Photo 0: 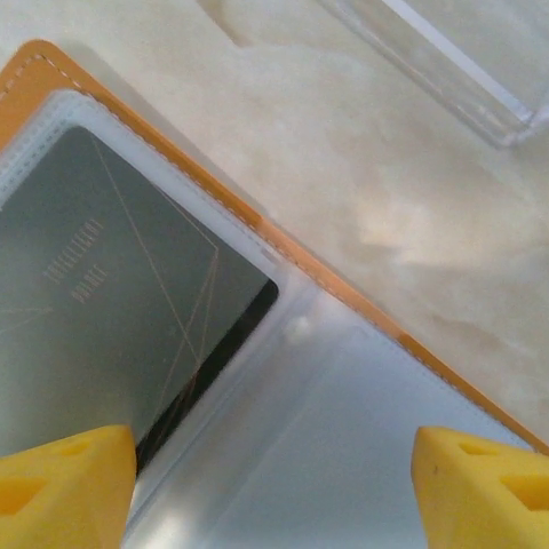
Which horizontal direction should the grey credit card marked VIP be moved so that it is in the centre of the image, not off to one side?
right

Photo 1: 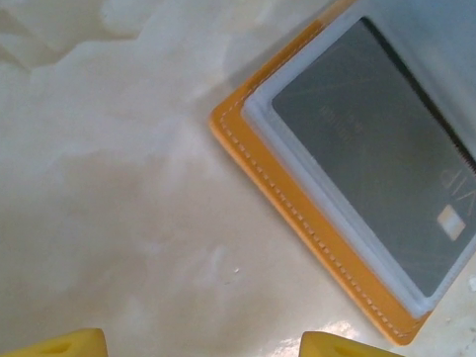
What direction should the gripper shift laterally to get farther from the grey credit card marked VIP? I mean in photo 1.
left

